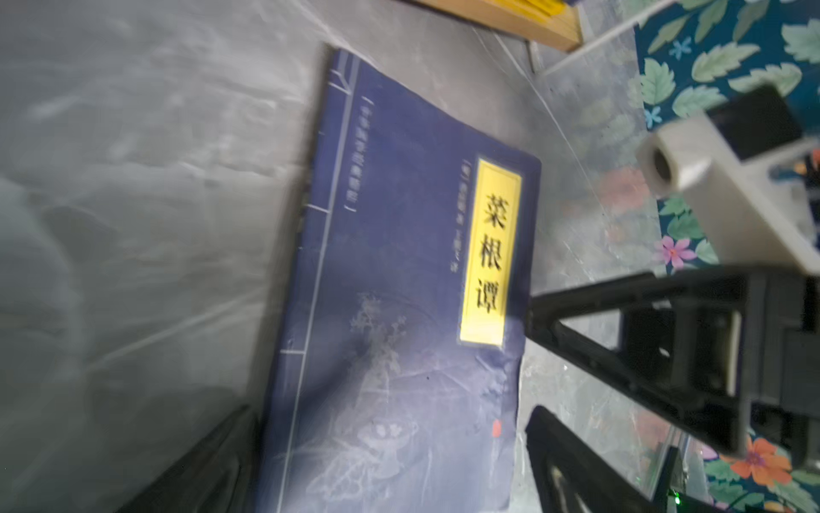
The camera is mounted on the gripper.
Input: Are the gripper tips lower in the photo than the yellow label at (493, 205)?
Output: yes
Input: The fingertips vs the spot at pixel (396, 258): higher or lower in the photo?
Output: lower
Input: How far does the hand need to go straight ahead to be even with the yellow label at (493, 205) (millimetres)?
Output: 92 millimeters
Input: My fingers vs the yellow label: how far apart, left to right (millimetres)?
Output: right: 57 millimeters
